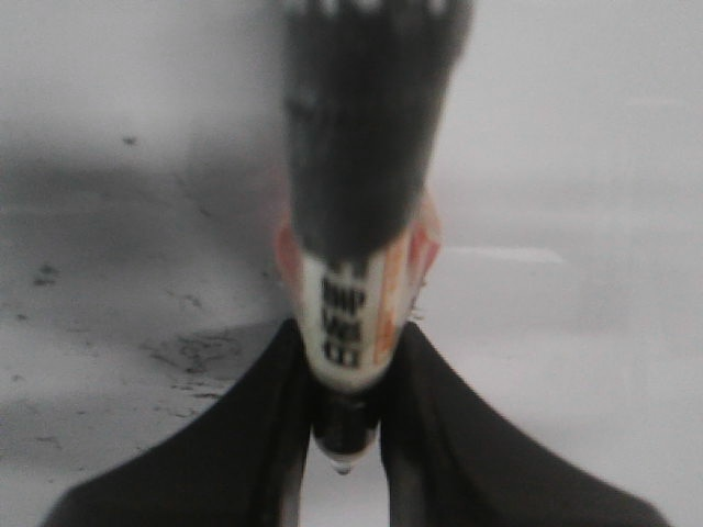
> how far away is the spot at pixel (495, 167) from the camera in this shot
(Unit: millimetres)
Around 96 millimetres.
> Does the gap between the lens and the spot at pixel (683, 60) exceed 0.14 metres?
No.
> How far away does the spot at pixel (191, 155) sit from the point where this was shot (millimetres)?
Around 94 millimetres.
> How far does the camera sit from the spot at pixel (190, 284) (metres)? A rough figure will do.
Around 0.11 metres.
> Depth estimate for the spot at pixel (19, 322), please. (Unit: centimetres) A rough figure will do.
Around 12 centimetres.
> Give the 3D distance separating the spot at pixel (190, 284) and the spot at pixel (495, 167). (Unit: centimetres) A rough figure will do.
Around 7 centimetres.
